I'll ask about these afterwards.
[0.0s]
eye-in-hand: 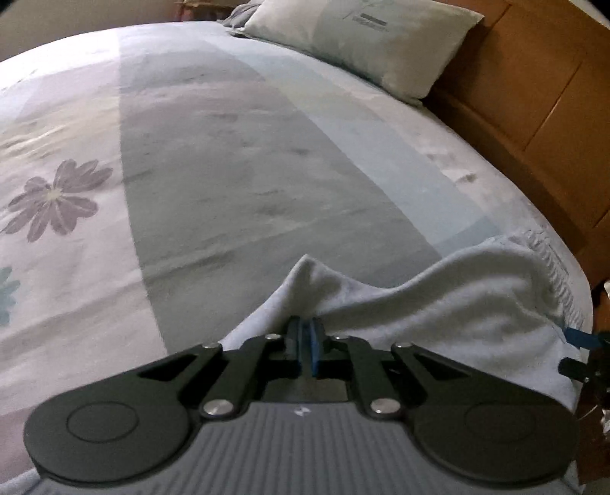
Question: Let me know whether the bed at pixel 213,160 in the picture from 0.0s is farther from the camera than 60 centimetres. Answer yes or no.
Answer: no

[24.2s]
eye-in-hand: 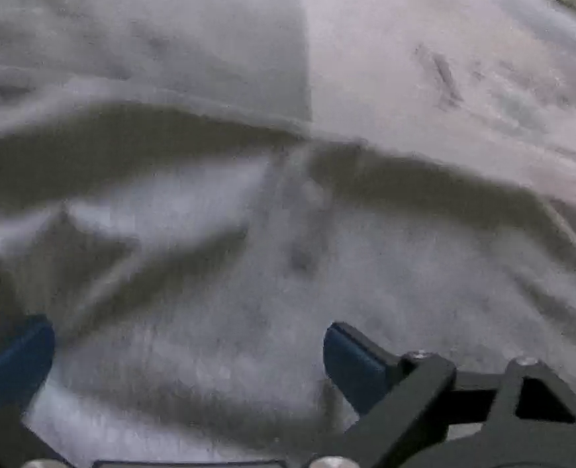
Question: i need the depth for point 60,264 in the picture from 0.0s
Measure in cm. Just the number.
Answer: 15

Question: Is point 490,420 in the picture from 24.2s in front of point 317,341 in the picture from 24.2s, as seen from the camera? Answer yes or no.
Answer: yes

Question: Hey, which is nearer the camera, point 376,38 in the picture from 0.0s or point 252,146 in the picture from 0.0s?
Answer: point 252,146 in the picture from 0.0s

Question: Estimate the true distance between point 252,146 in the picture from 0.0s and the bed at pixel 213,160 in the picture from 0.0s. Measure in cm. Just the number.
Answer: 5

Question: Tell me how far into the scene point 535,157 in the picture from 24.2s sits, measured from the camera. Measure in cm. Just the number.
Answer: 35

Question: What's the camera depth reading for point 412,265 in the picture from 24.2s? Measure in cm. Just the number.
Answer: 21

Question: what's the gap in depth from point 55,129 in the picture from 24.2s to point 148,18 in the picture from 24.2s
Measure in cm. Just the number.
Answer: 12

